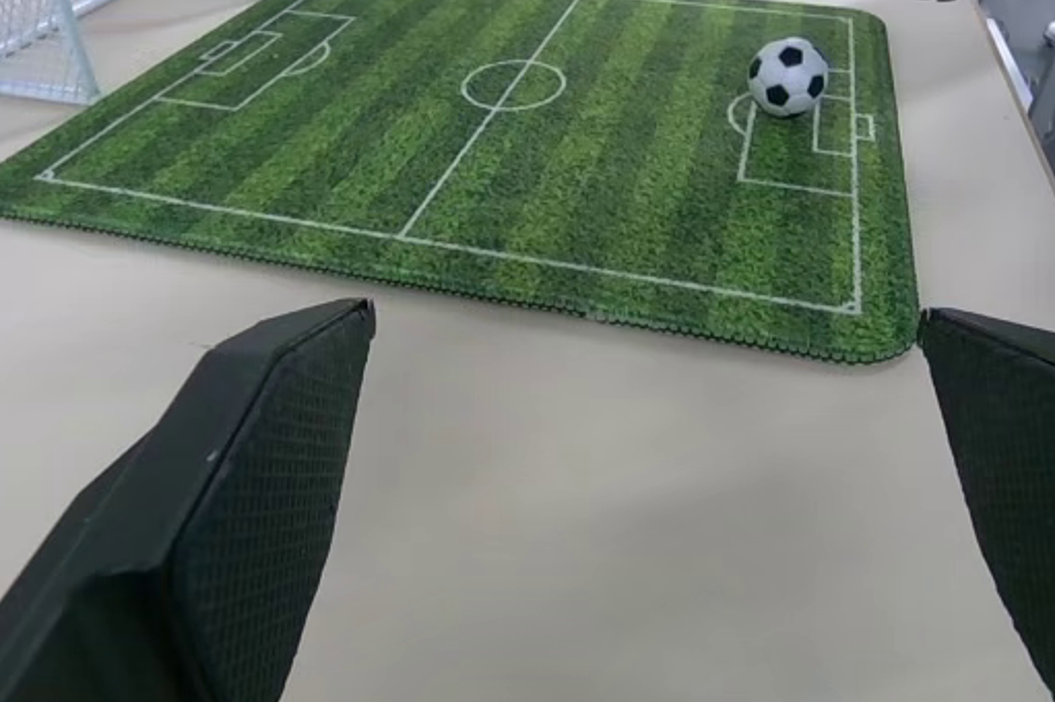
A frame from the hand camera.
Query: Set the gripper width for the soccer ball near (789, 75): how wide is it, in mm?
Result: 24 millimetres
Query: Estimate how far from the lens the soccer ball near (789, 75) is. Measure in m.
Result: 0.239 metres
